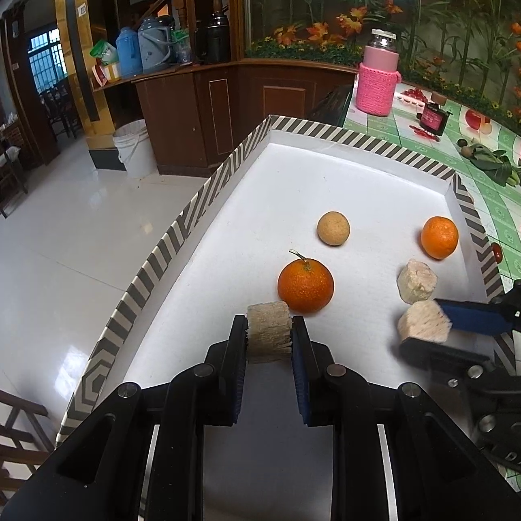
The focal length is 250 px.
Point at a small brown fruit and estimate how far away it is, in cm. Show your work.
Pixel: (334, 229)
Edge pixels: (321, 217), (345, 241)
Span in pixels = √((345 - 321)² + (241 - 217)²) = 34 px
Real span ≈ 2.3 cm
Depth = focal length · real span / span in pixels = 250 · 2.3 / 34 = 16.9 cm
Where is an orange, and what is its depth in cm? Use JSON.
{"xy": [440, 236], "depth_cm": 15.7}
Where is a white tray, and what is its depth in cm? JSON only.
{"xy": [266, 467], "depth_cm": 9.4}
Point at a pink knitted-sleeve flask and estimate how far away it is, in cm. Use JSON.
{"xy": [379, 77], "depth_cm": 33.2}
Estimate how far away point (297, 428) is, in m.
0.11
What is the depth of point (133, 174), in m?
1.55
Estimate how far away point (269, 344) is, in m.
0.11
